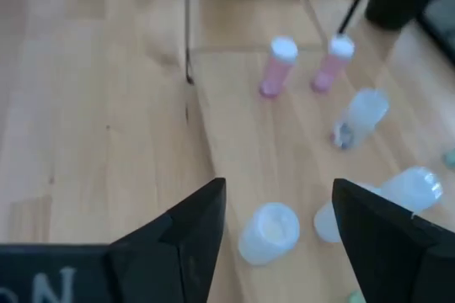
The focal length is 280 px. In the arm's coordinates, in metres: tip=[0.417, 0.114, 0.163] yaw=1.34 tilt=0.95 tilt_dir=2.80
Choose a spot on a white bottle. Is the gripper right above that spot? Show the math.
White bottle: at (268, 231)
Spot straight below the gripper: (240, 262)
Gap right in the picture ≈ 0.011 m
Gap up in the picture ≈ 0.008 m
Picture right, in the arm's axes = (cos(yaw), sin(yaw)) = (cos(1.34), sin(1.34)) = (0.229, 0.973)
Picture up, in the arm's axes = (-sin(yaw), cos(yaw)) = (-0.973, 0.229)
Move = gap right * picture right + gap up * picture up = 0.011 * (0.229, 0.973) + 0.008 * (-0.973, 0.229) = (-0.005, 0.013) m
Goal = tip + move = (0.417, 0.114) + (-0.005, 0.013) = (0.412, 0.127) m
Distance to move = sqrt((-0.005)^2 + 0.013^2) = 0.014 m
Lined up (within 0.02 m)? 0.014 < 0.02, so yes
